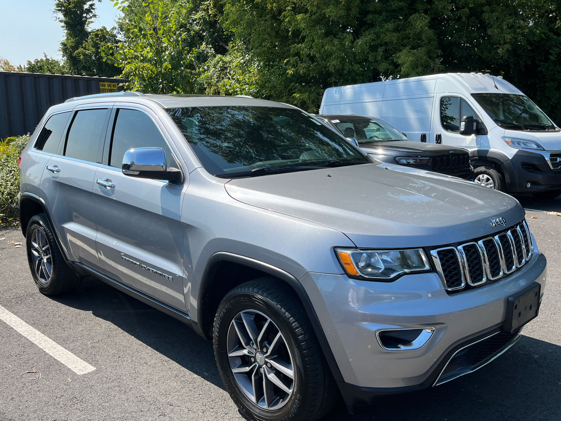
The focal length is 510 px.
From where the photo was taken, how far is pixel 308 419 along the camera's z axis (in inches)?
98.6

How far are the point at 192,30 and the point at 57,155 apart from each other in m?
21.7

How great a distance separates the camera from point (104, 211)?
12.2 feet

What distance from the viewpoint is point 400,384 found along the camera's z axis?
91.3 inches

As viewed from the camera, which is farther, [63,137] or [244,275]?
[63,137]

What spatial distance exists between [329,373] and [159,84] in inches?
377

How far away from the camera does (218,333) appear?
2.88 m

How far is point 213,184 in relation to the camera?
2.97 metres

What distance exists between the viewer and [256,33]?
16828 mm

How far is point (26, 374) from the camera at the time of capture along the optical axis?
3447 millimetres

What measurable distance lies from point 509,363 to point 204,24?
916 inches

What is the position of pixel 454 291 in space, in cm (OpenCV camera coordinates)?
(82, 38, 238)

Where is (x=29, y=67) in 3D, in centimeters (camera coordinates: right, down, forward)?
(-2544, -1447, 5162)

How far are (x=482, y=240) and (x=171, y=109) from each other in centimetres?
220

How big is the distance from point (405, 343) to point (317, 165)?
1562 millimetres

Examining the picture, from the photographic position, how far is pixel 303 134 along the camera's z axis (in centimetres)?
389

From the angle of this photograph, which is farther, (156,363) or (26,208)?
(26,208)

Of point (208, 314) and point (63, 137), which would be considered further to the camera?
point (63, 137)

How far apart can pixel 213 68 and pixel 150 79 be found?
9.27 meters

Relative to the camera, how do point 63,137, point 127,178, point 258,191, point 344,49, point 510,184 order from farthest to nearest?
point 344,49
point 510,184
point 63,137
point 127,178
point 258,191

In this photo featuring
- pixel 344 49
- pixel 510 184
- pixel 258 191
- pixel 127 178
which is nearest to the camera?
pixel 258 191

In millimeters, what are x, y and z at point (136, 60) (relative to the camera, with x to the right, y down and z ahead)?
(-3028, -3168, 10750)

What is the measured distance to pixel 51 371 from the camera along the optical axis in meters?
3.49
